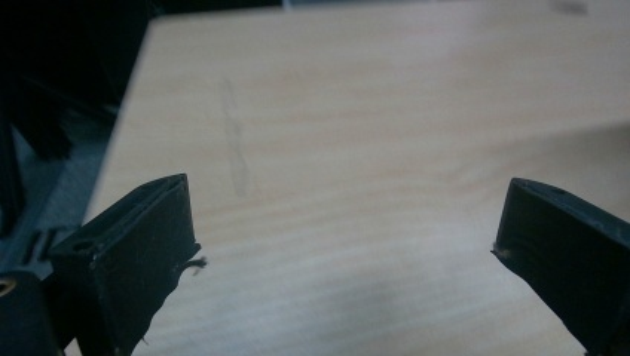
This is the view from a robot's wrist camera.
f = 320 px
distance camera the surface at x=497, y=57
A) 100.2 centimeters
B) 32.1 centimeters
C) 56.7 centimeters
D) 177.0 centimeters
B)
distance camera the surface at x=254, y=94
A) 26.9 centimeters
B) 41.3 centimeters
A)
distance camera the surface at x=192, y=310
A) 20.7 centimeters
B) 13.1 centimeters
B)
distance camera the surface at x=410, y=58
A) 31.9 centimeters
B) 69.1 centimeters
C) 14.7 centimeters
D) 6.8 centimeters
A)
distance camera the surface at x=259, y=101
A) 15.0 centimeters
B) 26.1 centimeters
B)
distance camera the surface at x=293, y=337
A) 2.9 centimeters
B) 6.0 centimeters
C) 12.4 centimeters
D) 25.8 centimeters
C)
